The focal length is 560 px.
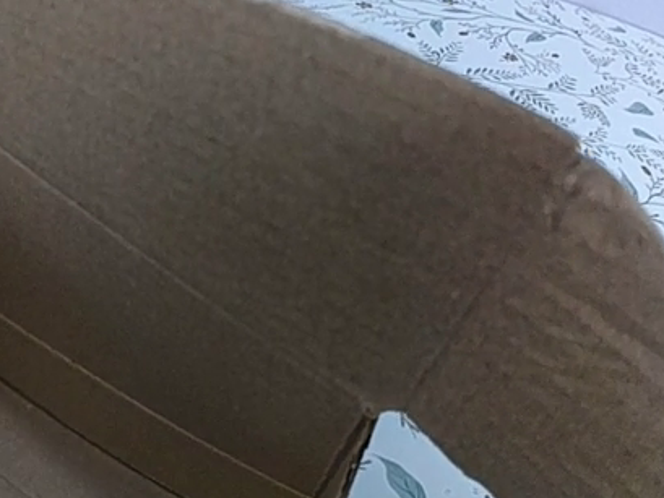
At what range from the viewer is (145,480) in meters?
0.192

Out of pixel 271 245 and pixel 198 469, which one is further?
pixel 198 469

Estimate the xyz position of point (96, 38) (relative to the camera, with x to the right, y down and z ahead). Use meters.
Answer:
(-0.037, -0.034, 0.079)

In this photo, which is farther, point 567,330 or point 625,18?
point 625,18

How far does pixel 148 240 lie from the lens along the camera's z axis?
105mm

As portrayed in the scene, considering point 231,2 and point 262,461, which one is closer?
point 231,2

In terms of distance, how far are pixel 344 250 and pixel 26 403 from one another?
18.7 centimetres

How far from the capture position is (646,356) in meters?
0.065

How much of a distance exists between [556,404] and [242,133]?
6.1cm

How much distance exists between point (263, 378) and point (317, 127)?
0.063m

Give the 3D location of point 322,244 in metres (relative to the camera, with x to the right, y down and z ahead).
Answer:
(-0.001, -0.001, 0.083)

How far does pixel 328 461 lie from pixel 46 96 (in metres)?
0.101

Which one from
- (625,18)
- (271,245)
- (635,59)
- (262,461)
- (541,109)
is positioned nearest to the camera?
(271,245)

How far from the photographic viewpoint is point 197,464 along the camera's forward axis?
0.162 m

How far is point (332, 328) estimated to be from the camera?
0.095 meters

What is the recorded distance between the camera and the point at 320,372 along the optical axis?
0.104 metres

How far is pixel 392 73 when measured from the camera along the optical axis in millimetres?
62

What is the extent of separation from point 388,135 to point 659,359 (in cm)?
4.7

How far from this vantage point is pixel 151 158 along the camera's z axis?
90 millimetres

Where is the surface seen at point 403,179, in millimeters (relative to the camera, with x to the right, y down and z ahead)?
(9, -9, 70)

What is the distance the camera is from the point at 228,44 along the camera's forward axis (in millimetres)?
70

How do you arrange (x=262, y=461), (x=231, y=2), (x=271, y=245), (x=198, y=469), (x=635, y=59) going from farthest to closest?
(x=635, y=59)
(x=198, y=469)
(x=262, y=461)
(x=271, y=245)
(x=231, y=2)

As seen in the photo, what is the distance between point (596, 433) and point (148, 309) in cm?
9.6
